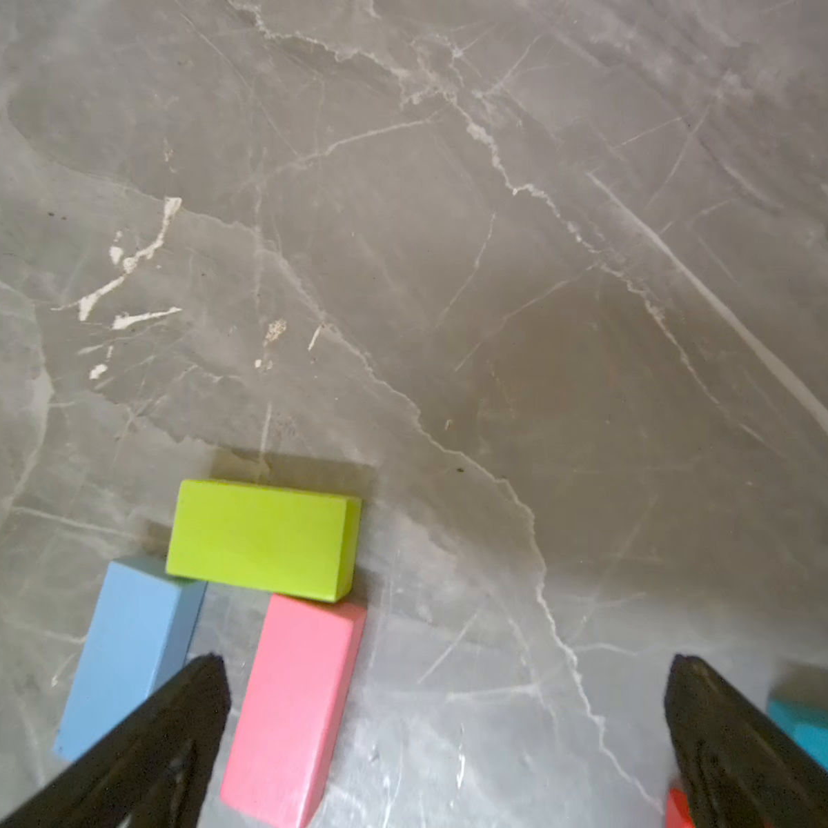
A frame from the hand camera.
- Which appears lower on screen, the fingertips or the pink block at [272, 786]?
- The pink block at [272, 786] is lower in the image.
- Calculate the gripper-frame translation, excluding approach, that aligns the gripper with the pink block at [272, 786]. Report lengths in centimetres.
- In its own frame, the gripper should go toward the pink block at [272, 786] by 5.1 centimeters to the left and 6.9 centimeters down.
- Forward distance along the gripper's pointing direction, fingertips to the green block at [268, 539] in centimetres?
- Only counting the approach direction, the green block at [268, 539] is forward of the fingertip plane by 5.5 centimeters.
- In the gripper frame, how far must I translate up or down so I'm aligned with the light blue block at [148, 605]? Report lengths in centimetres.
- The up/down offset of the light blue block at [148, 605] from the tool axis, in the gripper's own frame, is 3.3 centimeters down.
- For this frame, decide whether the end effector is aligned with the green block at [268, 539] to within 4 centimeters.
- no
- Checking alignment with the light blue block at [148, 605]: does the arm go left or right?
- With the gripper as reference, the light blue block at [148, 605] sits to the left.
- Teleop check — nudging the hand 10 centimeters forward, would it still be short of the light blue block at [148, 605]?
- no
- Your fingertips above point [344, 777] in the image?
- Yes.
